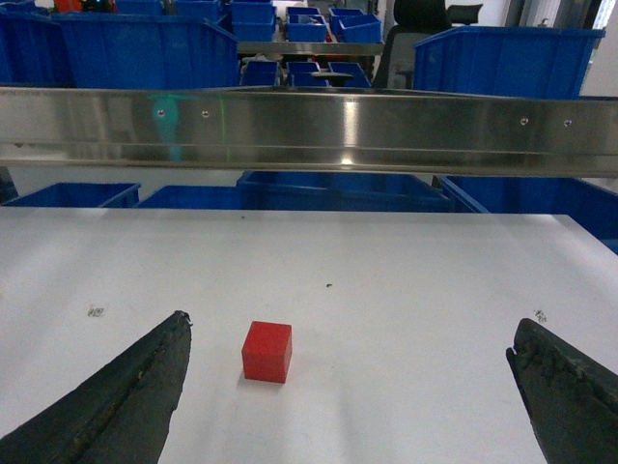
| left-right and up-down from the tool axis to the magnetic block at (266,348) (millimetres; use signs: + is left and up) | [53, -160] |
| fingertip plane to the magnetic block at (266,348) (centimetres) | 15.0 |
